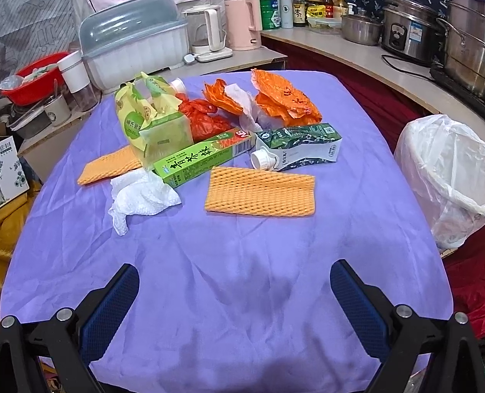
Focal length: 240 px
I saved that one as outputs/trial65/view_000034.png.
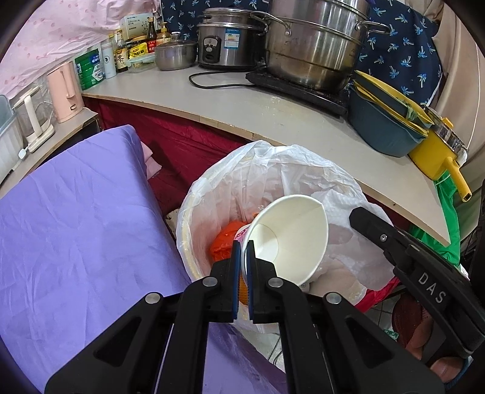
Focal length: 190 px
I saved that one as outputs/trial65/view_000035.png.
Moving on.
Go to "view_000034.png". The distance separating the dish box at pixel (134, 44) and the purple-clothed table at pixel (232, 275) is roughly 76.4 cm.
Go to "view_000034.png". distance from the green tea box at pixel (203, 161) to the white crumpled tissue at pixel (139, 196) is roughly 9.9 cm
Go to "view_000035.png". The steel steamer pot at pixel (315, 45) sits 29.3 cm from the camera.
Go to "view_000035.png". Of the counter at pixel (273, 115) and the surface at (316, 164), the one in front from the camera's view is the surface at (316, 164).
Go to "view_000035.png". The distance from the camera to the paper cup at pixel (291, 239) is 15.2 cm.
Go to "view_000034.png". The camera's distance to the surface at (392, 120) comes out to 58.6 cm.
